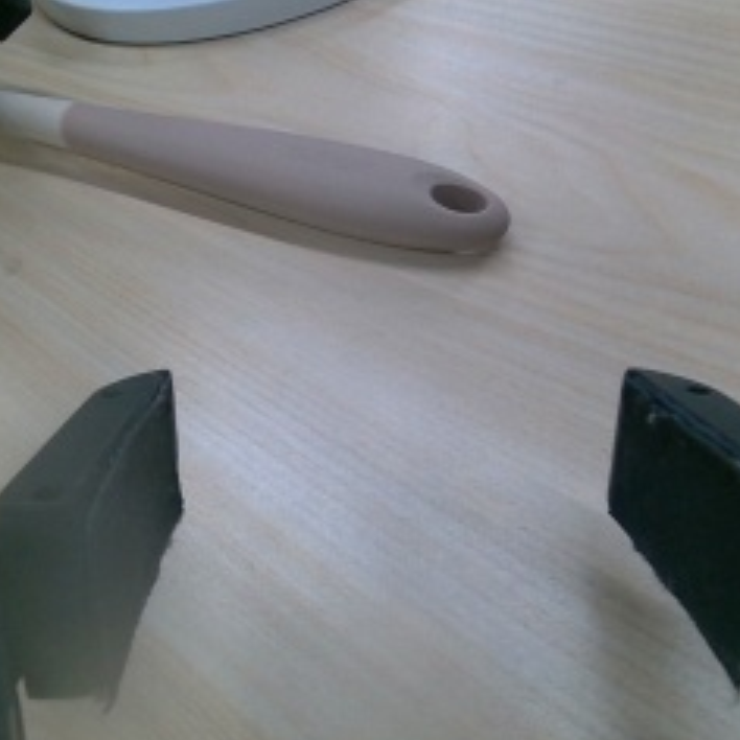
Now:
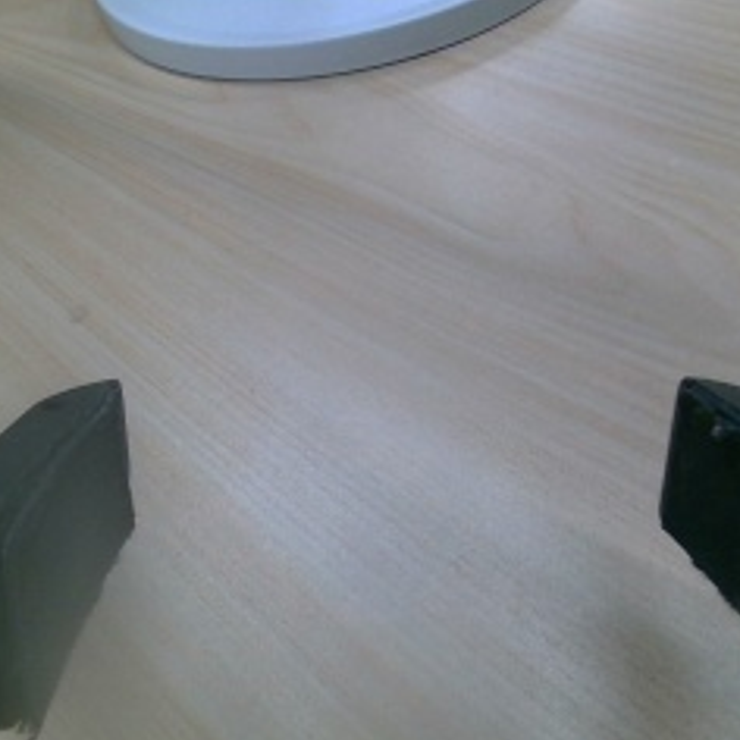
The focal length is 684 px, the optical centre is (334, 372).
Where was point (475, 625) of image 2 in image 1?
[368, 500]
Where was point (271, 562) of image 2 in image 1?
[186, 464]
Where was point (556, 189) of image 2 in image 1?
[453, 117]
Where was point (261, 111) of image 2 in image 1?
[182, 70]
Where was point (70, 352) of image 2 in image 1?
[4, 300]
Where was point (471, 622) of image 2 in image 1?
[365, 498]
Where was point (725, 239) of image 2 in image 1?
[606, 148]
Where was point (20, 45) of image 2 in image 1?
out of view
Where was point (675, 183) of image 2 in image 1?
[562, 102]
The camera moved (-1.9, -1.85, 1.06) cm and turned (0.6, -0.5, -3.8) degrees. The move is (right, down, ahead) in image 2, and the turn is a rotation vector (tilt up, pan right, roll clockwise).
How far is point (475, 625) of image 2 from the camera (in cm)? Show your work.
Match in image 1: (368, 500)
Lens distortion: small
With the camera's turn undone = (368, 500) rotated by (-0.6, 0.5, 3.8) degrees = (365, 510)
Parallax in y = 510 − 625 = -115 px
Pixels from centre = 510 − 372 = 138 px
Depth = (focal length × move down − pixels from centre × move ahead) ÷ parallax = (684 × (-1.85) − 138 × 1.06) ÷ (-115) = (-1265.4 − 146.28) ÷ (-115) = -1411.68 ÷ (-115) = 12.3 cm
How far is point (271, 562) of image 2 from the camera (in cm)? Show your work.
Match in image 1: (186, 464)
Lens distortion: small
With the camera's turn undone = (186, 464) rotated by (-0.6, 0.5, 3.8) degrees = (186, 461)
Parallax in y = 461 − 562 = -101 px
Pixels from centre = 461 − 372 = 89 px
Depth = (focal length × move down − pixels from centre × move ahead) ÷ parallax = (684 × (-1.85) − 89 × 1.06) ÷ (-101) = (-1265.4 − 94.34) ÷ (-101) = -1359.74 ÷ (-101) = 13.5 cm
